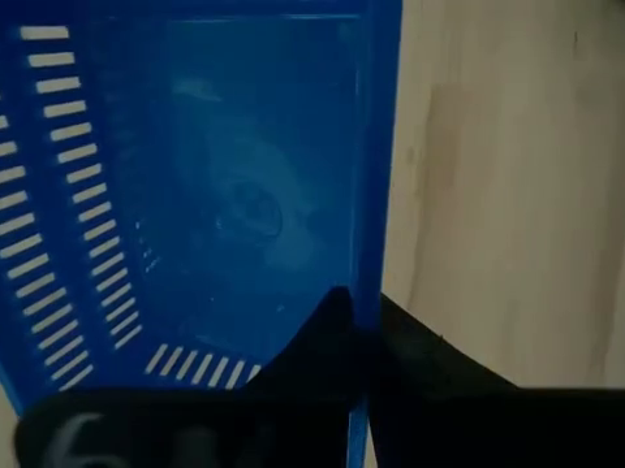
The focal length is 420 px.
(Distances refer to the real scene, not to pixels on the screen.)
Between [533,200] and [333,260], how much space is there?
6.50 inches

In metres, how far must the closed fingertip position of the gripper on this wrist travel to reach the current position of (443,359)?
0.042

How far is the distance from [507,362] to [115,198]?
25.7 centimetres

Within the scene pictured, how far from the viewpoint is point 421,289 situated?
0.899ft

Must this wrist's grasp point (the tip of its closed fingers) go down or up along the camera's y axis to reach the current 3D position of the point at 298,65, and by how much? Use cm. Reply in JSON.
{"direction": "up", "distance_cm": 8.5}

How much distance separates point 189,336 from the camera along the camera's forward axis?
0.686 feet

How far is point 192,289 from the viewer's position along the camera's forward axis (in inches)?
7.96

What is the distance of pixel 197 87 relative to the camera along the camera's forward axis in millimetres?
172

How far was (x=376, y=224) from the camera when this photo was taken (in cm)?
8.4

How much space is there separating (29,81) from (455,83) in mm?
227

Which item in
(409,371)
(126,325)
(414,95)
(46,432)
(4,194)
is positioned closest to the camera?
(46,432)

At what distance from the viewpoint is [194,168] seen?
0.183 metres

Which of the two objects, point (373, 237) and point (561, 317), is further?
point (561, 317)

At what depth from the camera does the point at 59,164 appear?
163mm

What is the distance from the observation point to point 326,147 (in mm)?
169

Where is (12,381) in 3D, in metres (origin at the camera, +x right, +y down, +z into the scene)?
(-0.104, 0.052, 0.147)

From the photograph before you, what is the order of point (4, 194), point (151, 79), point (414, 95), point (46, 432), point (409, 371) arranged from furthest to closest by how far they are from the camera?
point (414, 95) > point (151, 79) > point (4, 194) > point (409, 371) > point (46, 432)

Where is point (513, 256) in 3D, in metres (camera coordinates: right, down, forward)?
(0.132, 0.015, 0.274)

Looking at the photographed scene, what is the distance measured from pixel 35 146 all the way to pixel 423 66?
0.712 feet

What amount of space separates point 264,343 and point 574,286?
0.696 feet

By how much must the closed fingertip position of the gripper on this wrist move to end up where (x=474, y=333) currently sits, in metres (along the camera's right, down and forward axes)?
(0.095, 0.046, 0.167)

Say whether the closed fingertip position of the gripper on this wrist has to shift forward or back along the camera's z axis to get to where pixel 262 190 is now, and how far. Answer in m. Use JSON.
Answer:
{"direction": "forward", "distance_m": 0.072}

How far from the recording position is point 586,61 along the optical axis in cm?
26.7

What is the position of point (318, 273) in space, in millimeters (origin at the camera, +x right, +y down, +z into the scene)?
(3, 18, 186)

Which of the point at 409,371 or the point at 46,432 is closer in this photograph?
the point at 46,432

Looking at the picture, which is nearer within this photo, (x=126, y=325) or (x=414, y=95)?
(x=126, y=325)

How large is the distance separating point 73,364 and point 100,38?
0.132 meters
